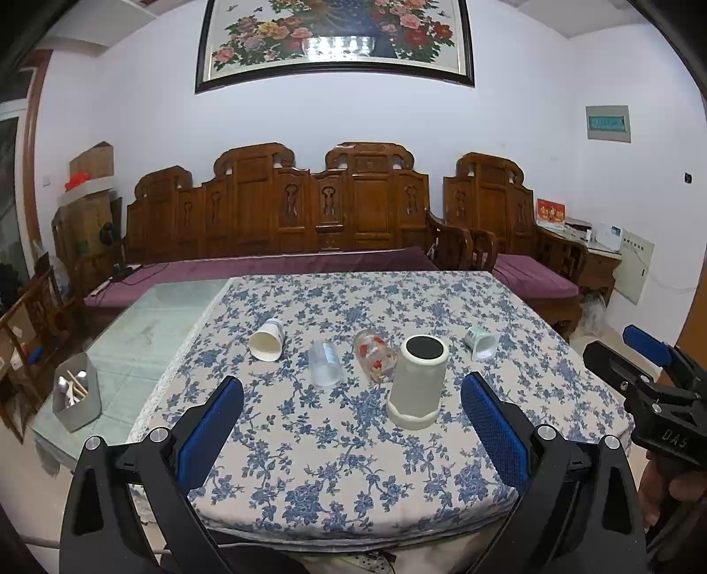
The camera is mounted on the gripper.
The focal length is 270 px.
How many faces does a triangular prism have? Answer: Five faces
I want to know how far the grey cup at (418, 382) is from the camera. [feet] Answer: 1.1ft.
Estimate depth: the spot at pixel (489, 223). [feet] Answer: 5.1ft.
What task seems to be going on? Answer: Robot grippers seem to be handling or tidying the cups on a table.
In the actual world, the grey cup at (418, 382) is how far from the carved wooden bench at (318, 207), in feet? Answer: 4.4ft.
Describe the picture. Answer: Black grippers with blue pads reach toward several cups on a floral tablecloth, with carved wooden seating and a framed flower picture behind.
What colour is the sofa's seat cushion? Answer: The seat cushion is purple.
I'm trying to tell which is farther from the camera, the table at (353, 507) or the carved wooden bench at (318, 207). Answer: The carved wooden bench.
